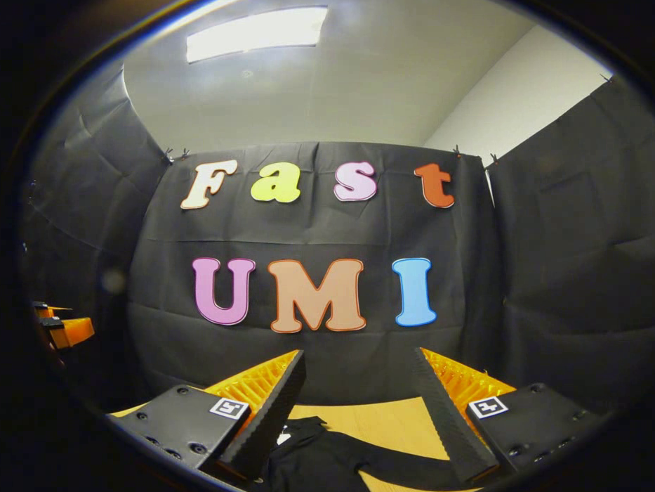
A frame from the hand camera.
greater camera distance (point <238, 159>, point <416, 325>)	point <238, 159>
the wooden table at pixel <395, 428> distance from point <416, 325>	42.7 cm
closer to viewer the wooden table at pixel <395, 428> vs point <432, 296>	the wooden table at pixel <395, 428>
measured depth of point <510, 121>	98.7 cm
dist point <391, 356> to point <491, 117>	196.4 cm
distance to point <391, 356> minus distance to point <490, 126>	-51.1 cm
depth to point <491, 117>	119.2 cm
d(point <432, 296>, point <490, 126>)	158.0 cm
